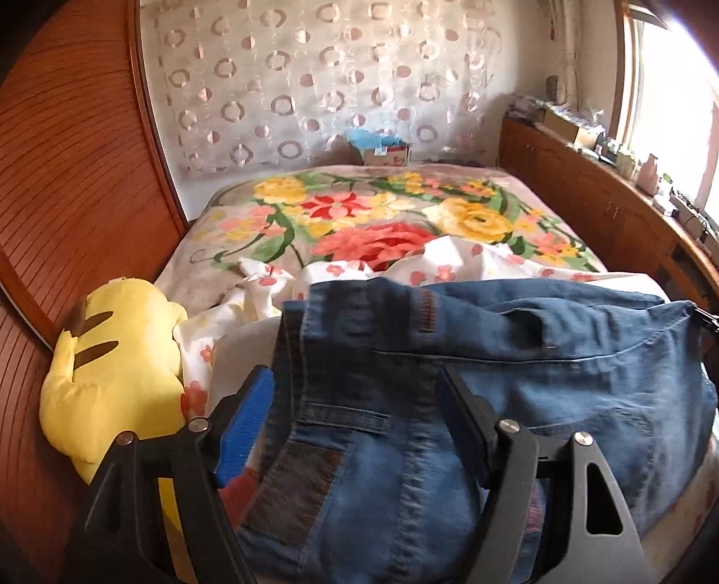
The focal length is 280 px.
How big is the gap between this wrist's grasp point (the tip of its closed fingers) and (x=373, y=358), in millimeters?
46

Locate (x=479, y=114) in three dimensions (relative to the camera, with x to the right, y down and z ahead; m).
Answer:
(0.884, -1.314, 1.469)

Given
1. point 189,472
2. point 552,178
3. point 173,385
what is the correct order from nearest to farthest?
point 189,472 < point 173,385 < point 552,178

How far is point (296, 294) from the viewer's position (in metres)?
0.493

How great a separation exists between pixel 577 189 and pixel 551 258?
36.53 inches

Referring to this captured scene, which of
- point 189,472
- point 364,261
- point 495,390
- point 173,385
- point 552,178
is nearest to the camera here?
point 189,472

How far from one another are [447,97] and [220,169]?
5.256 feet

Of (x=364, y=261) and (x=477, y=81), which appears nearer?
(x=364, y=261)

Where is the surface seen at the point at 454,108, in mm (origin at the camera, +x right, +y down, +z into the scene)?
(686, -1307, 1439)

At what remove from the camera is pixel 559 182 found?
1230mm

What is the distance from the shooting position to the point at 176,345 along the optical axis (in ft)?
1.320

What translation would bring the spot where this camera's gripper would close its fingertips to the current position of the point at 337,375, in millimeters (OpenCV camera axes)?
(-10, 13, 47)

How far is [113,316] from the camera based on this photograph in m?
0.324

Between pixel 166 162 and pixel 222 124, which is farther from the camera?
pixel 222 124

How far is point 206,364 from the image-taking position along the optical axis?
0.420m

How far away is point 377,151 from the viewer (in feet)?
4.904

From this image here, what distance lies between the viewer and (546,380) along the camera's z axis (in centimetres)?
15.5

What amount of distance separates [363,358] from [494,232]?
0.823 metres

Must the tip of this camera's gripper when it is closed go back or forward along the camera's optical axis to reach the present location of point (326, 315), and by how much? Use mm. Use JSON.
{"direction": "forward", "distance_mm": 58}

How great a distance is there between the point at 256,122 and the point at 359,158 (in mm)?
702

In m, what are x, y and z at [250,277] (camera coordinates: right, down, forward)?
(-0.217, -0.053, 0.560)

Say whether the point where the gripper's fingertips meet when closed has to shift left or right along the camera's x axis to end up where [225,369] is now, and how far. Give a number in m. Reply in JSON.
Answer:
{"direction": "left", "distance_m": 0.105}

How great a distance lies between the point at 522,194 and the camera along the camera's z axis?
3.406 ft

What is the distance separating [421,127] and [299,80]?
851mm

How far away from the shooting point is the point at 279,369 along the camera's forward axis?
20.0 centimetres

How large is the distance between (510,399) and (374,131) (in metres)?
1.856

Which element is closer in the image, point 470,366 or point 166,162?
point 470,366
